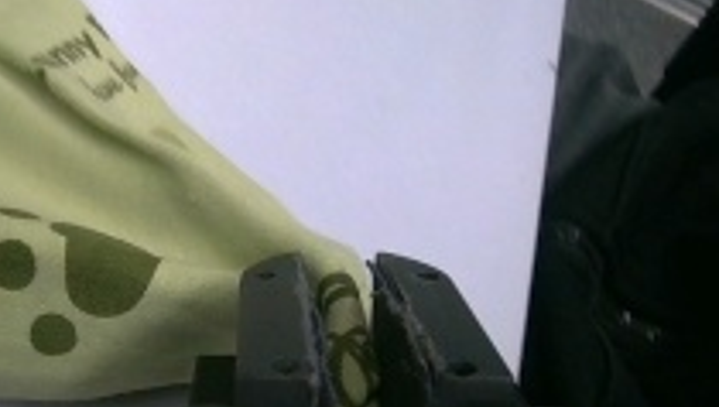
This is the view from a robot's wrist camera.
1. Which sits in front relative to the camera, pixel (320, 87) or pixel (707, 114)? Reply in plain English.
In this photo, of pixel (320, 87) and pixel (707, 114), the one closer to the camera is pixel (320, 87).
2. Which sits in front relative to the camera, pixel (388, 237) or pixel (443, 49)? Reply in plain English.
In this photo, of pixel (388, 237) and pixel (443, 49), the one closer to the camera is pixel (388, 237).
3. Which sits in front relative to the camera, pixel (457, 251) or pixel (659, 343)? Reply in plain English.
In this photo, of pixel (457, 251) and pixel (659, 343), the one closer to the camera is pixel (457, 251).
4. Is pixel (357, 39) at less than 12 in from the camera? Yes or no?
yes
